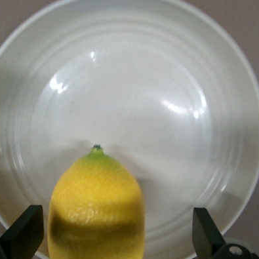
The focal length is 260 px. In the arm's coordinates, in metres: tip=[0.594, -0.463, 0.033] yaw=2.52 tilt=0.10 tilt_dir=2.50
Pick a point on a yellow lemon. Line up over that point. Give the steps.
Yellow lemon: pixel (96, 215)
Where the gripper would land: (118, 219)
Gap right in the picture ≈ -0.012 m
Gap up in the picture ≈ 0.015 m
Picture right, in the arm's axes = (cos(yaw), sin(yaw)) = (cos(2.52), sin(2.52)) = (-0.813, 0.582)
Picture up, in the arm's axes = (-sin(yaw), cos(yaw)) = (-0.582, -0.813)
Move = gap right × picture right + gap up × picture up = -0.012 × (-0.813, 0.582) + 0.015 × (-0.582, -0.813) = (0.001, -0.019) m
Goal = tip + move = (0.594, -0.463) + (0.001, -0.019) = (0.595, -0.482) m
Distance to move = √(0.001² + (-0.019)²) = 0.019 m
Lined up already (within 0.02 m)? 0.019 < 0.02, so yes
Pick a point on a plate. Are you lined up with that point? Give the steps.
Plate: pixel (139, 80)
Where the gripper would land: (118, 219)
Gap right in the picture ≈ 0.020 m
Gap up in the picture ≈ 0.091 m
Picture right, in the arm's axes = (cos(yaw), sin(yaw)) = (cos(2.52), sin(2.52)) = (-0.813, 0.582)
Picture up, in the arm's axes = (-sin(yaw), cos(yaw)) = (-0.582, -0.813)
Move = gap right × picture right + gap up × picture up = 0.020 × (-0.813, 0.582) + 0.091 × (-0.582, -0.813) = (-0.069, -0.062) m
Goal = tip + move = (0.594, -0.463) + (-0.069, -0.062) = (0.525, -0.525) m
Distance to move = √((-0.069)² + (-0.062)²) = 0.093 m
Lined up (within 0.02 m)? 0.093 ≥ 0.02, so no
